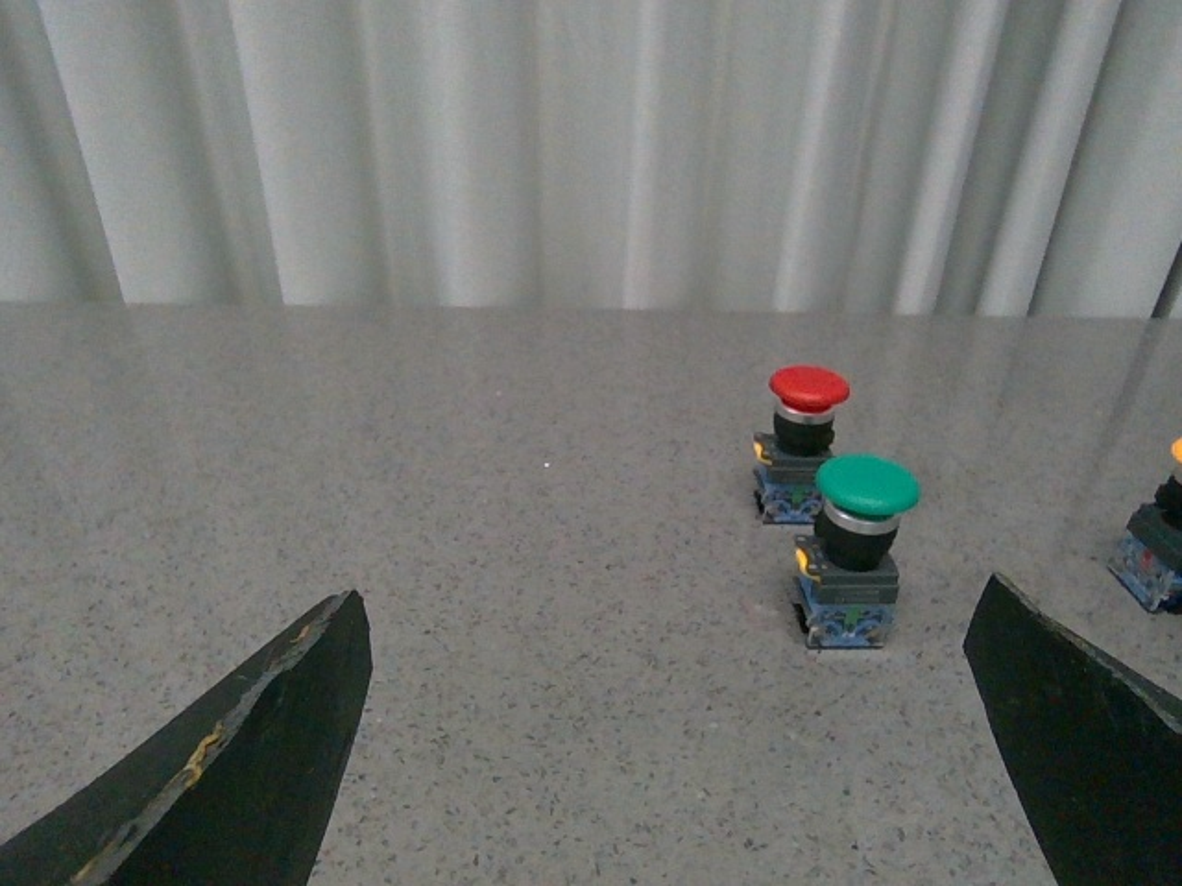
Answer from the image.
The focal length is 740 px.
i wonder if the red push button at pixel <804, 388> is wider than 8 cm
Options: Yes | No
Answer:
No
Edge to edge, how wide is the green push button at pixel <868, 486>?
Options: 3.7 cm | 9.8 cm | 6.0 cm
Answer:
3.7 cm
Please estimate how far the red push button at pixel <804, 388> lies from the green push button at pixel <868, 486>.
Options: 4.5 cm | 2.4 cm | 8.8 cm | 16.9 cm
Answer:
8.8 cm
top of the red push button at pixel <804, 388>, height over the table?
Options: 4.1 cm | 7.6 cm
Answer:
7.6 cm
